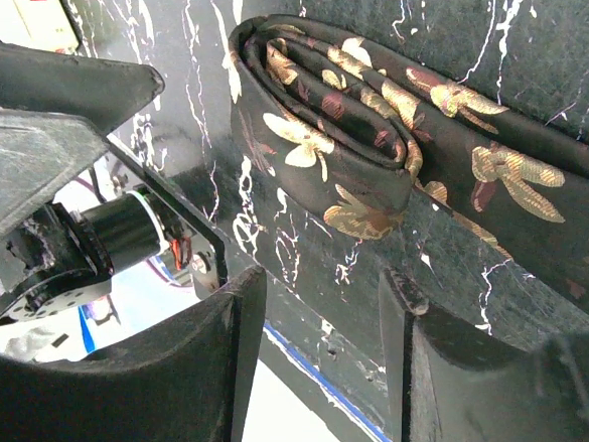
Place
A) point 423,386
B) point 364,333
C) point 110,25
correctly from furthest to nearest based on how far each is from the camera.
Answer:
point 110,25, point 364,333, point 423,386

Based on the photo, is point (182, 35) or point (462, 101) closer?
point (462, 101)

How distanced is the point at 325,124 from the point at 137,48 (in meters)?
0.228

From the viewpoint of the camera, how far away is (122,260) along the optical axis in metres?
0.386

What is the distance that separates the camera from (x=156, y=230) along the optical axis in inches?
15.69

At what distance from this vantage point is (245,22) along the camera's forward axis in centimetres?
17.1

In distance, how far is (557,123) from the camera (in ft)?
0.405

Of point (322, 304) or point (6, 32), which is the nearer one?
point (322, 304)

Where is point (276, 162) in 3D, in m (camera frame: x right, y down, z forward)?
(-0.006, -0.021, 0.156)

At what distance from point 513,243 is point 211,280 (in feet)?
0.972

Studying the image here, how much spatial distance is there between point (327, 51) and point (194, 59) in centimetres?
12.3

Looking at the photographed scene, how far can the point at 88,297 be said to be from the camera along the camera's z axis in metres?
0.376

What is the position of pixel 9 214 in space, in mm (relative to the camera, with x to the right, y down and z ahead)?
(-91, -2, 150)

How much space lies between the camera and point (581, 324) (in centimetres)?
14.4

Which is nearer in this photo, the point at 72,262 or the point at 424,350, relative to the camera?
the point at 424,350

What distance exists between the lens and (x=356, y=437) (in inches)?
12.48

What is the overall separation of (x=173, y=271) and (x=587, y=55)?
0.430 m

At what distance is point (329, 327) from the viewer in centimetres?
28.3

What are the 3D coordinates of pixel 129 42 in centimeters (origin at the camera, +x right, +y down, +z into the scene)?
(-11.6, -12.7, 32.3)

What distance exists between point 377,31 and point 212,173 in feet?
0.591

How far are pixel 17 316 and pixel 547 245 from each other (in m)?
0.359

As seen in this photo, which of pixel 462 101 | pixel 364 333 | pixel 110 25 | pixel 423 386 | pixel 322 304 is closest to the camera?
pixel 423 386

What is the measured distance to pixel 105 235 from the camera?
37.5 centimetres
